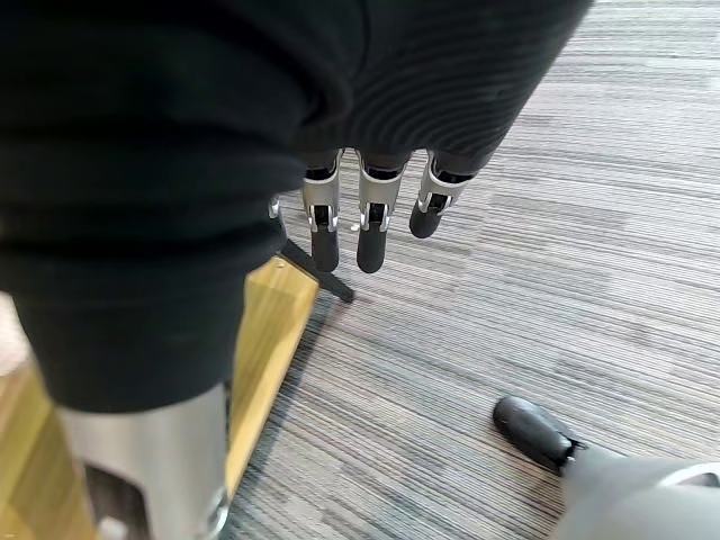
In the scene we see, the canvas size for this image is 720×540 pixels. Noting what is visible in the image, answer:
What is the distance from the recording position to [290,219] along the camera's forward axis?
760 millimetres

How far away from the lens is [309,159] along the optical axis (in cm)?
8.4

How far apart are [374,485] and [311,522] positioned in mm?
127

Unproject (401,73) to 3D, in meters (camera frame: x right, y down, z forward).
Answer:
(0.008, -0.034, 0.056)

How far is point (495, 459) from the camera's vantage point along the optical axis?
0.499 metres

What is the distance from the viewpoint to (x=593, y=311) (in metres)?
0.509

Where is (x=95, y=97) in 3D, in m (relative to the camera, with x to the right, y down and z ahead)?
(-0.027, -0.019, 0.035)

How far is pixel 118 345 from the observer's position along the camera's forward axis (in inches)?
1.70

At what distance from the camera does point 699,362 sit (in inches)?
17.64

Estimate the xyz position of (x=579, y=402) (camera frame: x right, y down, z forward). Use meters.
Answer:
(0.324, 0.171, 0.483)

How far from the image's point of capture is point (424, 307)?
60.1 centimetres

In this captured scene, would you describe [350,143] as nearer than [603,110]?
Yes

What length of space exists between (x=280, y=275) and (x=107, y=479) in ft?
1.776

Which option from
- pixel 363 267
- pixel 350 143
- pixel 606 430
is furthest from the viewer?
pixel 606 430

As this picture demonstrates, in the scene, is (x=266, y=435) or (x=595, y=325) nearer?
(x=595, y=325)

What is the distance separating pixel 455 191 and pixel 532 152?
603 mm

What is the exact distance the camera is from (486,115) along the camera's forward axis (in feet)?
0.221

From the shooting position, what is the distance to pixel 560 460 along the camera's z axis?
45.1 centimetres

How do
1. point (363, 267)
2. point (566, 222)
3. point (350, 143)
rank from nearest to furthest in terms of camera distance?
1. point (350, 143)
2. point (363, 267)
3. point (566, 222)

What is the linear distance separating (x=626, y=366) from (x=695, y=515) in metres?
0.329

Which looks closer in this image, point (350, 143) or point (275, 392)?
point (350, 143)

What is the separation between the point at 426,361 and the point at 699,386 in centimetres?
35.6

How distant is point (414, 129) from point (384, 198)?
0.194 feet
